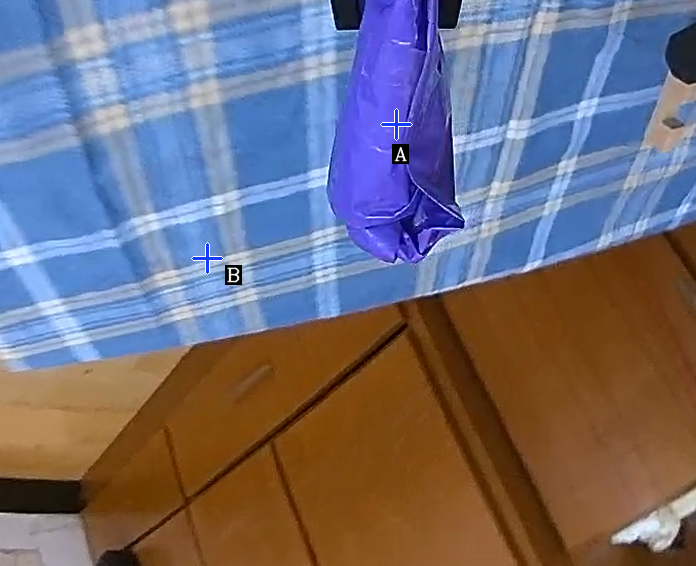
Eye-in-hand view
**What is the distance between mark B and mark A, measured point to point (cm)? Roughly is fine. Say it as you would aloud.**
twenty-two centimetres

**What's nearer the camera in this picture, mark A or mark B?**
mark A

